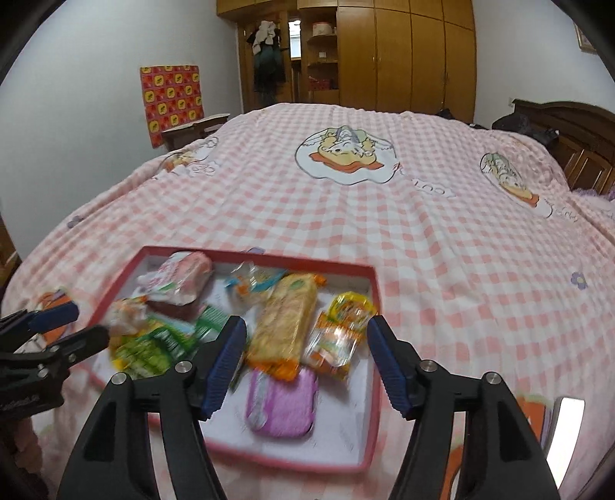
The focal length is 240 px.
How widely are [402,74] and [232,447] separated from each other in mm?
2986

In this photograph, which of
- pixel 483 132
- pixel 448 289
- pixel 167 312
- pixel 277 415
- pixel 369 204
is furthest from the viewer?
pixel 483 132

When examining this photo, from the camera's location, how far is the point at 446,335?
177 millimetres

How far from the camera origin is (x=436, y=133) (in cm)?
62.0

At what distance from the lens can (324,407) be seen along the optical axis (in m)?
0.15

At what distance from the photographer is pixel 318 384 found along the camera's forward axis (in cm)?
16.4

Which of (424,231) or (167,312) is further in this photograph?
(424,231)

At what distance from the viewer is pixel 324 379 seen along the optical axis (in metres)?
0.17

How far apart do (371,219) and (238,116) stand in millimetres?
890

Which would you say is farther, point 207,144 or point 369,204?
point 207,144

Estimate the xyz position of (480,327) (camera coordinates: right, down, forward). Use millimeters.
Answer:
(158, 64, 168)

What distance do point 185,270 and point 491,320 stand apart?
12.00 inches

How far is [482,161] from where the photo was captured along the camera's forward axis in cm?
57.2

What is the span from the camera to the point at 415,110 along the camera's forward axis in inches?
82.31

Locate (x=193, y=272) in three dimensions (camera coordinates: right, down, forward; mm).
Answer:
(-114, 14, 217)

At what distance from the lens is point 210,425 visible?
0.446 feet

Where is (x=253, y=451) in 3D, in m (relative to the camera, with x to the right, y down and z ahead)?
(-0.039, 0.137, 0.123)

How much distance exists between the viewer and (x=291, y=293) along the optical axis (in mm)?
193

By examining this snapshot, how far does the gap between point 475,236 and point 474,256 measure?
61 mm

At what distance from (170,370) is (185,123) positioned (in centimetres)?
257.8

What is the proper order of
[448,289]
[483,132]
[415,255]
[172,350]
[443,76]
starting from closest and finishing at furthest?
[172,350] → [448,289] → [415,255] → [483,132] → [443,76]

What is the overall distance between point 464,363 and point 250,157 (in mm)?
597
